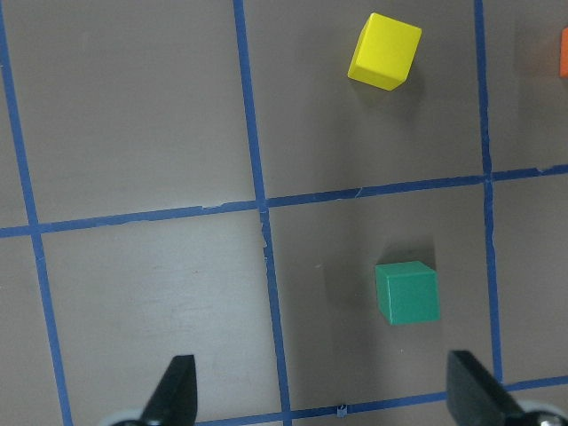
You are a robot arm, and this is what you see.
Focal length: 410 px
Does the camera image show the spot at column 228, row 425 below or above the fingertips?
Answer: below
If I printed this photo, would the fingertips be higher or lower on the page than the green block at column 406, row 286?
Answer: lower
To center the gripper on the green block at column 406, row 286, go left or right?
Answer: right
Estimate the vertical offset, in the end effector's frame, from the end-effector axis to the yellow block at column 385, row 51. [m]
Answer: up 0.181 m
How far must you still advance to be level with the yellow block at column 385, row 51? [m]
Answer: roughly 0.236 m
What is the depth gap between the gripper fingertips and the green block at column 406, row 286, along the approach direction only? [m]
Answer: roughly 0.233 m
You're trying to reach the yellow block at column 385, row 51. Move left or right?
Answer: right
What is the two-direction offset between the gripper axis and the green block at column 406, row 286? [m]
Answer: right 0.101 m / down 0.038 m
